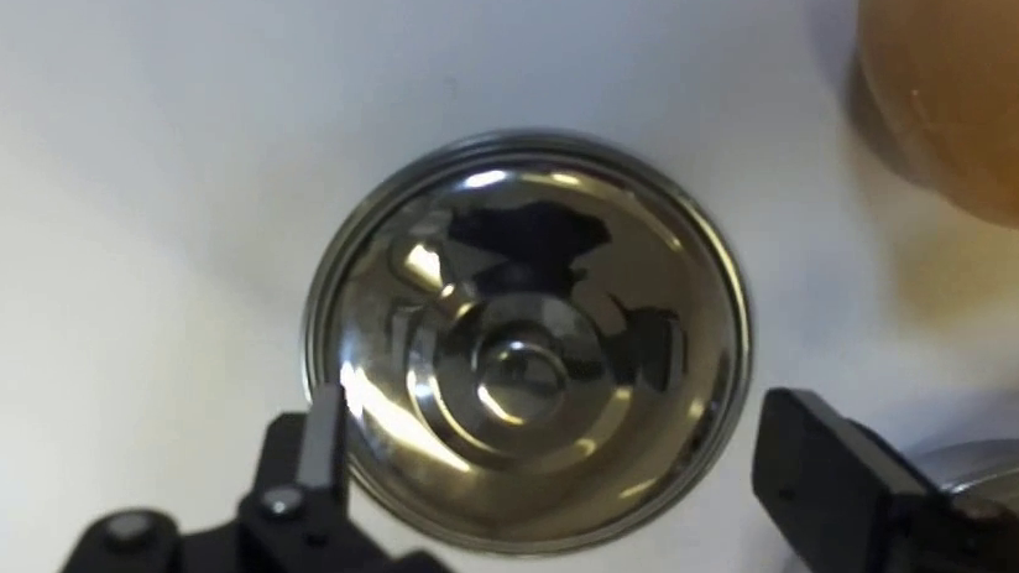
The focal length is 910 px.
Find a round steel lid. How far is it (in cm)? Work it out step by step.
Position in the image: (528, 313)
Edges: (430, 155), (630, 526)
Size in pixels = sqrt((630 - 430)^2 + (526 - 155)^2) = 421 px
Actual size: about 9.2 cm
Distance from the camera = focal length * actual size / size in pixels = 910 * 9.2 / 421 = 19.9 cm
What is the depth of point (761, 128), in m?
0.176
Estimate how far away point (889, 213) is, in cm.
17.8
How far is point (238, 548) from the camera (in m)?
0.119
